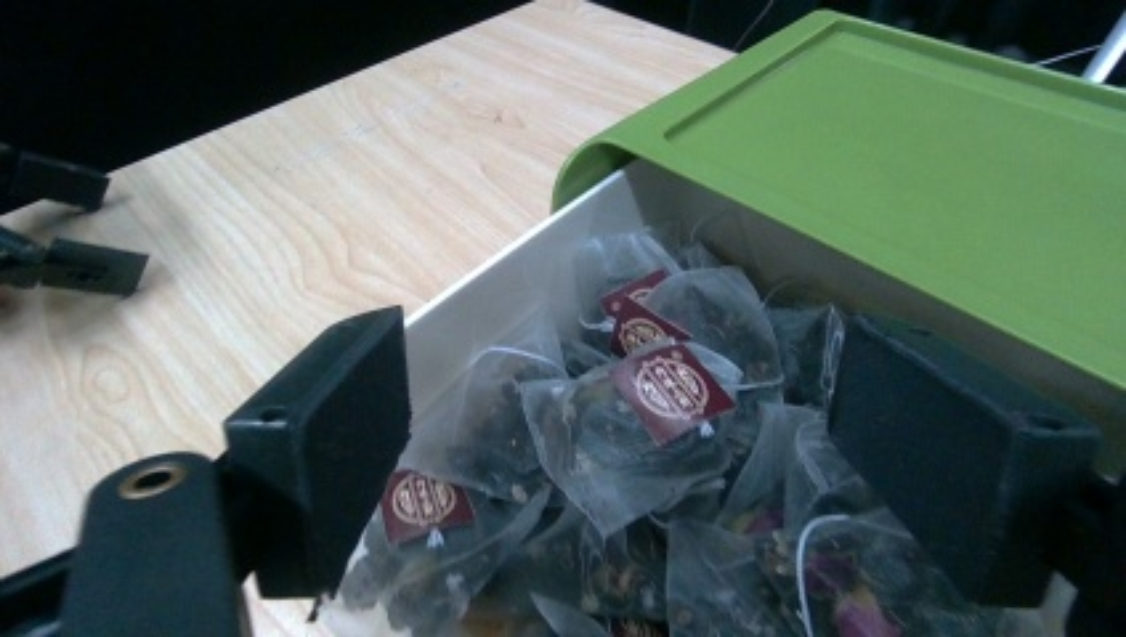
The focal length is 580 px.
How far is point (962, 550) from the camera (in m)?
0.070
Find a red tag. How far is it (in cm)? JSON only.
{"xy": [673, 394], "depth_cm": 12.1}
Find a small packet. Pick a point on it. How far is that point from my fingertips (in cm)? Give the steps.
Where the fingertips would meet: pixel (607, 351), depth ≈ 11.2 cm
Small packet: pixel (705, 298), depth ≈ 15.2 cm
Ahead = object depth - fingertip depth = 15.2 - 11.2 = 4.0 cm
Right of the fingertips ≈ 2.9 cm
Down from the fingertips ≈ -1.2 cm
Straight-line distance = sqrt(ahead^2 + right^2 + down^2) = sqrt(4.0^2 + 2.9^2 + (-1.2)^2) = 5.1 cm
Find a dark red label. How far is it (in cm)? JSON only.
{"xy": [643, 327], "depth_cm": 14.4}
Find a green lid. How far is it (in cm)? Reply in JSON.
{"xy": [933, 152], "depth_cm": 15.4}
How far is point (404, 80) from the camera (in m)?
0.451
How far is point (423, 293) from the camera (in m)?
0.296
